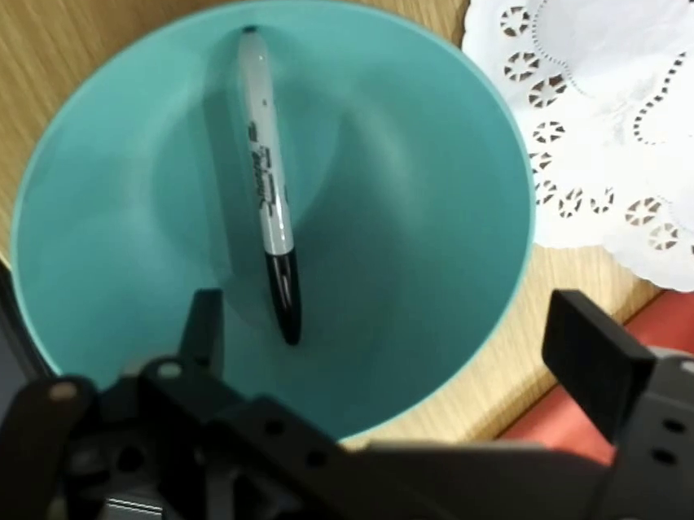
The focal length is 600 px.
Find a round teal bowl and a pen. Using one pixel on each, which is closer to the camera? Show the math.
Round teal bowl: at (137, 232), depth ≈ 23.8 cm
Pen: at (263, 137), depth ≈ 21.0 cm
Depths: 21.0 < 23.8
Closer: pen
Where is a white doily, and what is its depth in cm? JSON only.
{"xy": [625, 39], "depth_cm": 22.9}
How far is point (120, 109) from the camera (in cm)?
18.9
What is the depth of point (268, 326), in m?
0.27
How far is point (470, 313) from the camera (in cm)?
22.1
